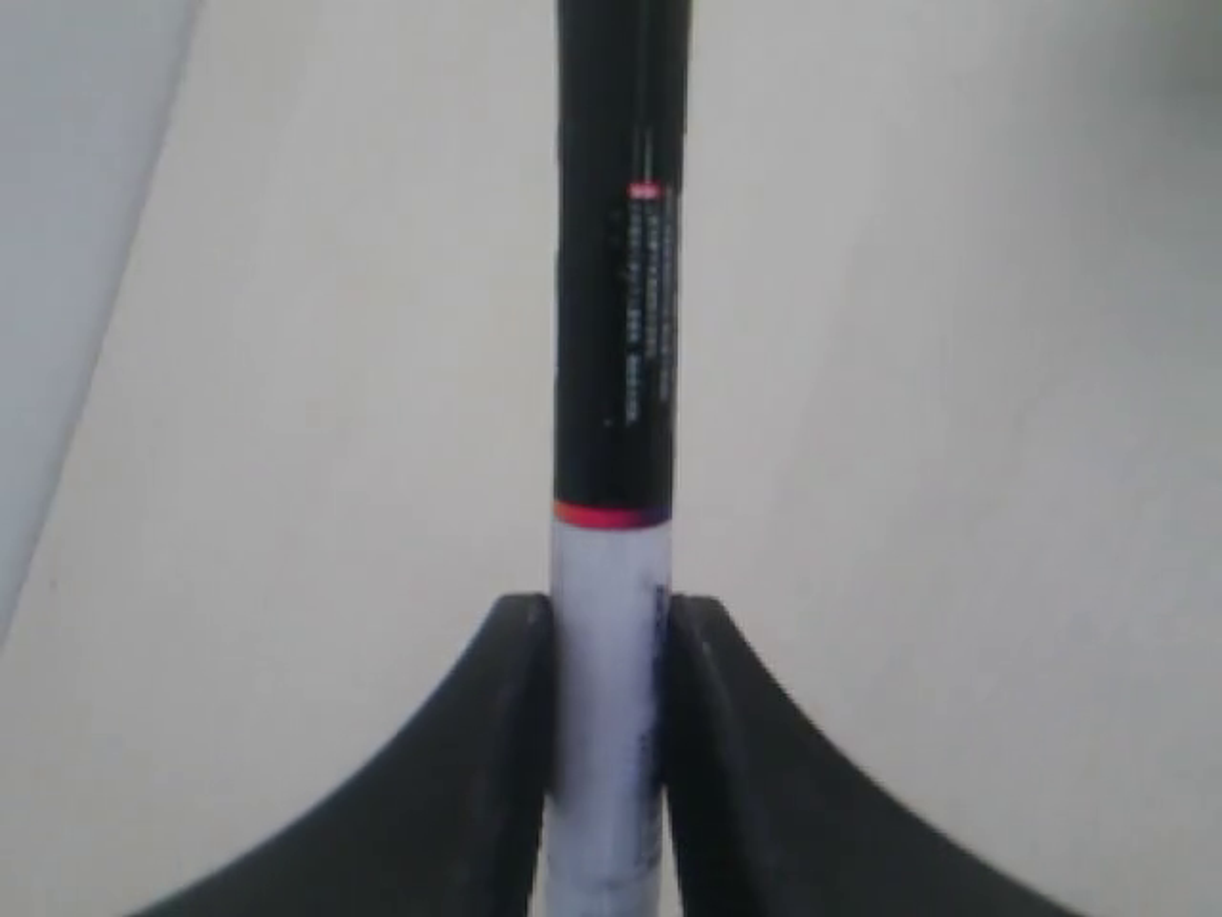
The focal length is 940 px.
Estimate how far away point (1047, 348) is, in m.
0.16
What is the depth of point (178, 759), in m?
0.24
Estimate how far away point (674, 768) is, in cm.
10.1
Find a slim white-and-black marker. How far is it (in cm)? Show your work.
Location: (621, 46)
Opposite edges: (556, 457), (673, 459)
Size in pixels = √((673 − 556)² + (459 − 457)²) = 117 px
Actual size ≈ 1.3 cm
Distance from the camera = focal length × actual size ÷ size in pixels = 940 × 1.3 ÷ 117 = 10.4 cm
